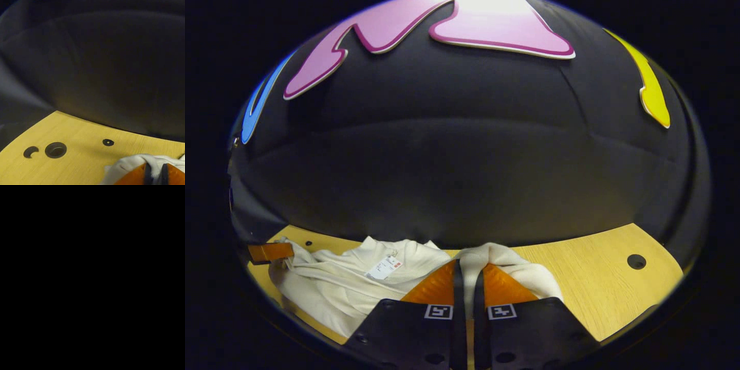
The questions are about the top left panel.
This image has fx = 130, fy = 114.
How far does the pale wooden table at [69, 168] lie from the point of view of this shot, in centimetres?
20.7 cm from the camera.
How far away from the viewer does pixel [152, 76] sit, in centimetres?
About 16.5 cm.
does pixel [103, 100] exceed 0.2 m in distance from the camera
yes
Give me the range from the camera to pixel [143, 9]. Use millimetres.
Its depth is about 122 mm.
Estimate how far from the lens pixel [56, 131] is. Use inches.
Looks like 12.7 in.
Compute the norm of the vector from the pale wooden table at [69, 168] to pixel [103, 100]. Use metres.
0.163 m or so.
